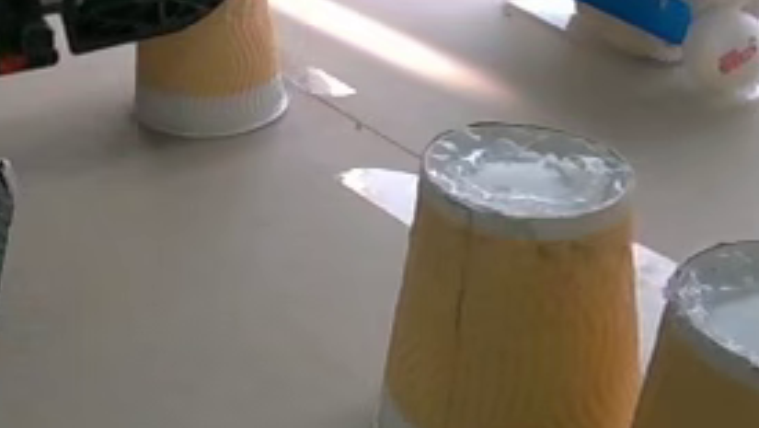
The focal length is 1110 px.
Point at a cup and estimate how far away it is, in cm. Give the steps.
Pixel: (511, 360)
Endpoints: (399, 306), (635, 349)
Apparent span = sqrt((635 - 399)^2 + (349 - 306)^2) = 240 px
Actual span: about 6.0 cm
Distance = focal length * actual span / apparent span = 1110 * 6.0 / 240 = 27.8 cm
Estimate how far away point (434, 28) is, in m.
0.617
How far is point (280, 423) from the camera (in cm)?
31.5
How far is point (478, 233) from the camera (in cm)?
26.2
